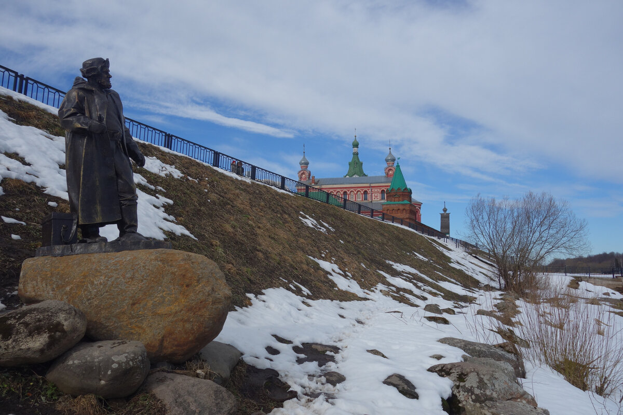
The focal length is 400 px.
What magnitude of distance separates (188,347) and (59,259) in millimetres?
1578

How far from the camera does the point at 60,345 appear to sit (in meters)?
3.21

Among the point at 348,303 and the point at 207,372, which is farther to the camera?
the point at 348,303

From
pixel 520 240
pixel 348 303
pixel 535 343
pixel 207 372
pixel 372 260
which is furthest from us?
pixel 520 240

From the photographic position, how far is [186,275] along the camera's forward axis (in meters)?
3.94

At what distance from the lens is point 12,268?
506 cm

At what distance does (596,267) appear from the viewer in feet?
158

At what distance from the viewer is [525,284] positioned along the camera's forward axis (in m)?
15.3

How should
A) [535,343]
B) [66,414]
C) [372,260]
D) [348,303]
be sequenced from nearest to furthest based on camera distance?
1. [66,414]
2. [535,343]
3. [348,303]
4. [372,260]

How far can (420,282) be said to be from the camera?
58.0 feet

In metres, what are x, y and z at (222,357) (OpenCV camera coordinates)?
(-1.01, 1.71, 4.55)

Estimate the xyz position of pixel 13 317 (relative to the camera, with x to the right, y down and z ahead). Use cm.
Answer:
(-236, 87, 316)

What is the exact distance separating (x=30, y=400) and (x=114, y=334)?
2.52 ft

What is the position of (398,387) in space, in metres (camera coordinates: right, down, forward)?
(1.08, 2.23, 4.95)

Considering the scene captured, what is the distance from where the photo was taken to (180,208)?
10.5 m

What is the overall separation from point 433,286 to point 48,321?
656 inches

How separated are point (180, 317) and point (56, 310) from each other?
3.33ft

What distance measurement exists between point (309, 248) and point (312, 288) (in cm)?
347

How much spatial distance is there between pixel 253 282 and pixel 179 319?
4.93 m

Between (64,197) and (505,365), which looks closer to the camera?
(505,365)

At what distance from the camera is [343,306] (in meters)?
10.3

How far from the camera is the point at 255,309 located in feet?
24.2

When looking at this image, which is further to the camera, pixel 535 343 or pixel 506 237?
pixel 506 237
